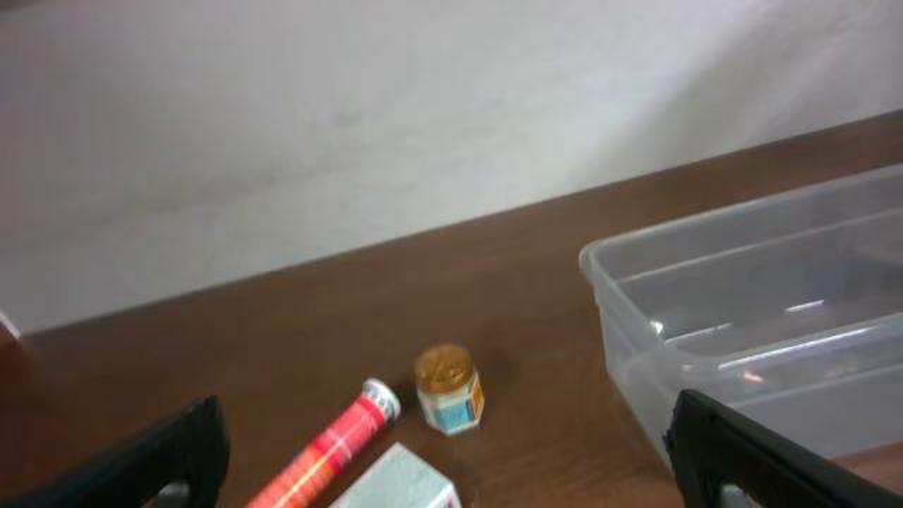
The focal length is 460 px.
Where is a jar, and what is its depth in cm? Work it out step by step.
Location: (449, 388)
Edges: (436, 348), (462, 430)
Size in the image = √((462 - 436)² + (430 - 348)²) = 86 px
Actual size ≈ 5.8 cm
Distance from the camera = focal length × actual size / size in the image = 460 × 5.8 / 86 = 31.0 cm
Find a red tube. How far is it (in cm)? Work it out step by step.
Location: (302, 480)
Edges: (312, 443), (340, 470)
Size in the image = √((340 - 312)² + (470 - 443)²) = 39 px
Actual size ≈ 2.6 cm
Distance from the camera = focal length × actual size / size in the image = 460 × 2.6 / 39 = 30.7 cm
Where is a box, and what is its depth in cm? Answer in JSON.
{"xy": [751, 289], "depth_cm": 33.4}
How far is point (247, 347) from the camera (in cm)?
47.7
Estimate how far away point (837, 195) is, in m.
0.309
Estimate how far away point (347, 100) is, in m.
0.557
